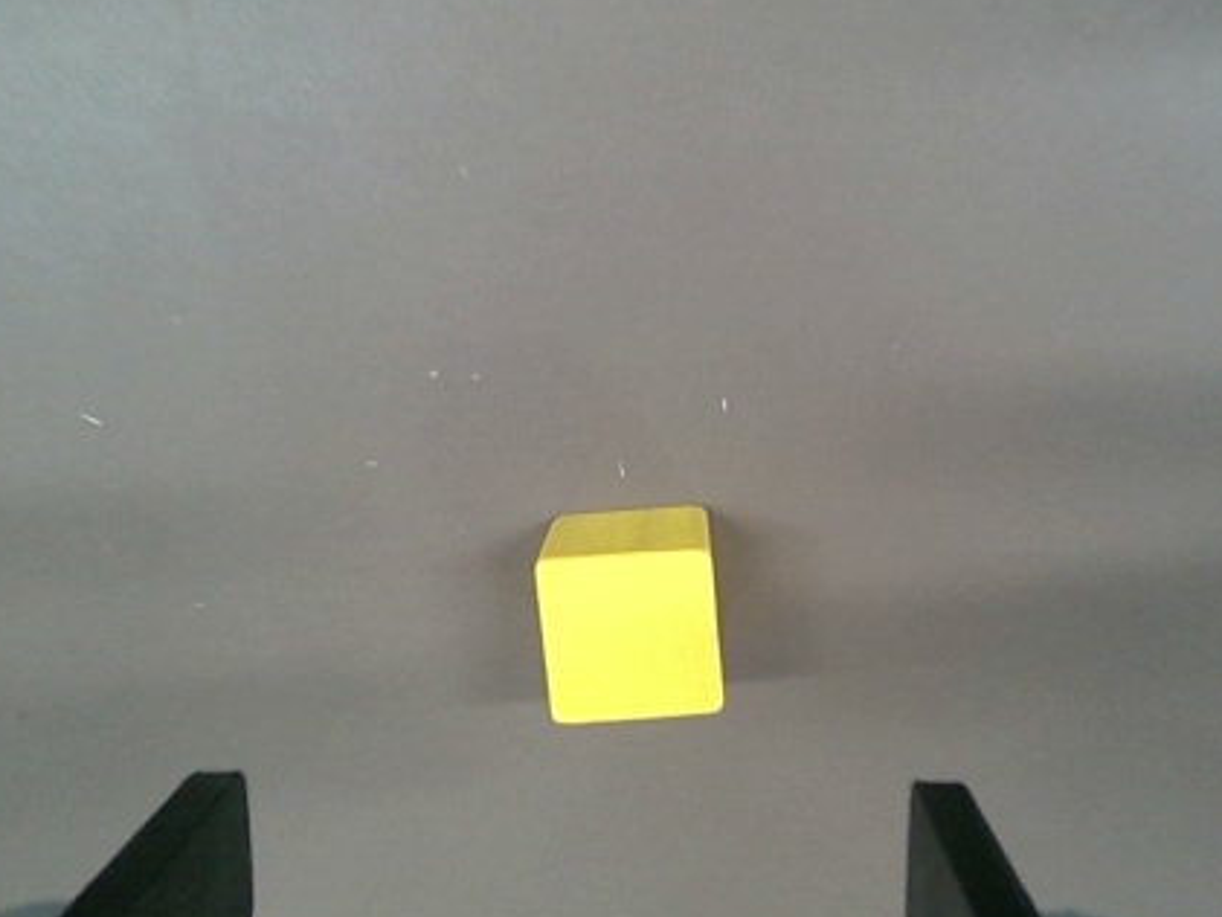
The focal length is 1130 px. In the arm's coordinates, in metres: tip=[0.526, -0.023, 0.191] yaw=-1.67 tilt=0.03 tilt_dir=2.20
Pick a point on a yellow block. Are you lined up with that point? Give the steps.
Yellow block: pixel (619, 576)
Going straight down, the gripper lands at: (631, 536)
Gap right in the image ≈ -0.002 m
Gap up in the image ≈ -0.009 m
Image right, in the arm's axes = (cos(yaw), sin(yaw)) = (cos(-1.67), sin(-1.67)) = (-0.099, -0.995)
Image up, in the arm's axes = (-sin(yaw), cos(yaw)) = (0.995, -0.099)
Move = gap right × image right + gap up × image up = -0.002 × (-0.099, -0.995) + (-0.009) × (0.995, -0.099) = (-0.009, 0.003) m
Target = tip + move = (0.526, -0.023) + (-0.009, 0.003) = (0.517, -0.020) m
Length of the move = √((-0.009)² + 0.003²) = 0.009 m
Lined up (within 0.02 m)? 0.009 < 0.02, so yes
